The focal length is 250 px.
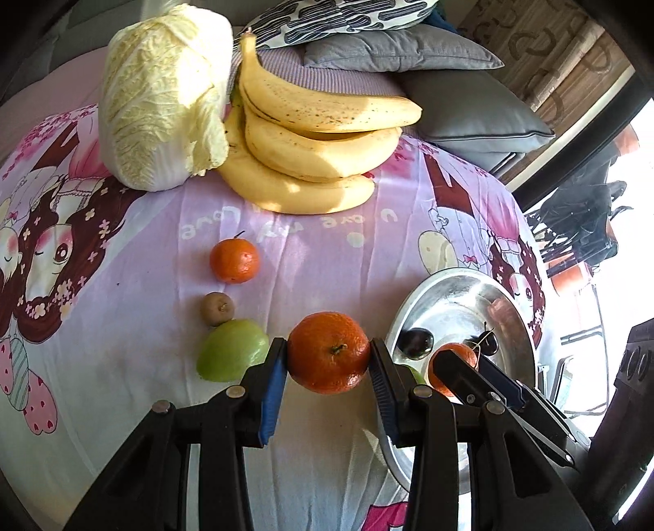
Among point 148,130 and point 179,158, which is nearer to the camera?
point 148,130

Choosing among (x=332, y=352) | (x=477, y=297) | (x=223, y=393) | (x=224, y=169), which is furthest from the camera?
(x=477, y=297)

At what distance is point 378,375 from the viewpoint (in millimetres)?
96

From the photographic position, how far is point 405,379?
0.087 meters

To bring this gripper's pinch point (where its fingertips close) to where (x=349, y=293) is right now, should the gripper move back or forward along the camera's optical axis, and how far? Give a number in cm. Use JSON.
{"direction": "forward", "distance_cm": 8.2}

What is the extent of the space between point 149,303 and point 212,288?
5.4 cm

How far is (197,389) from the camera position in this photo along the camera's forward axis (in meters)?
0.151

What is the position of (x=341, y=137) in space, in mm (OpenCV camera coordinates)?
(14, -134, 205)

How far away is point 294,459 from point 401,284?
17.7 centimetres

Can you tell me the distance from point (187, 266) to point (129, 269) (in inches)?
2.16

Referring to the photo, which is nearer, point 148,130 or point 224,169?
point 148,130

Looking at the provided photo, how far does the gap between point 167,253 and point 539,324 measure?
1.605 feet

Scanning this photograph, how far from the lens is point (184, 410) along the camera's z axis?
0.071m

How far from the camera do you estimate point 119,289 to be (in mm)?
153

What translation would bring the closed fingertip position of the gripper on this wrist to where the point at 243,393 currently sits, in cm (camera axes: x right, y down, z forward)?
(-2.8, 0.4, -5.3)

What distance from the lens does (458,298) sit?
0.244m

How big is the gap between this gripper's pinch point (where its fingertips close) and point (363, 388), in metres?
0.083

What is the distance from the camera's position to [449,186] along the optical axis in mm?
329

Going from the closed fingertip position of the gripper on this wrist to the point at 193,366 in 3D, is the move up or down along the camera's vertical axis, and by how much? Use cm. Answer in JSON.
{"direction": "down", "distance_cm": 2.7}

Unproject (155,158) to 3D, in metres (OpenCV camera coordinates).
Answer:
(-0.126, -0.091, 0.137)

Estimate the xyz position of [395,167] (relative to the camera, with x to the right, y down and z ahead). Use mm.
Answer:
(94, -153, 304)

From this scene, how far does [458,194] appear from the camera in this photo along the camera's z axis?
32.9cm

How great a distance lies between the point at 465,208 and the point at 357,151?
215mm

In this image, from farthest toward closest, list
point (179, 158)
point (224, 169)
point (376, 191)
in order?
point (376, 191) > point (224, 169) > point (179, 158)

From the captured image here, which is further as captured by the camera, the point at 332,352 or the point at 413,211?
the point at 413,211

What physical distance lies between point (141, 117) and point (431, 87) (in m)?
0.513

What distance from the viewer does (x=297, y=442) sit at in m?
0.156
